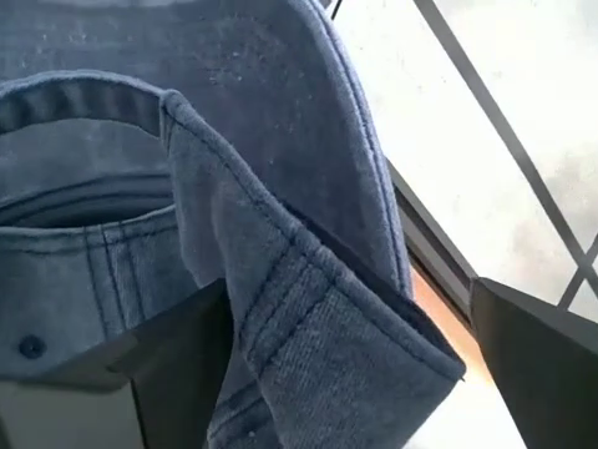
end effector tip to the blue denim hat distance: 9.1 centimeters
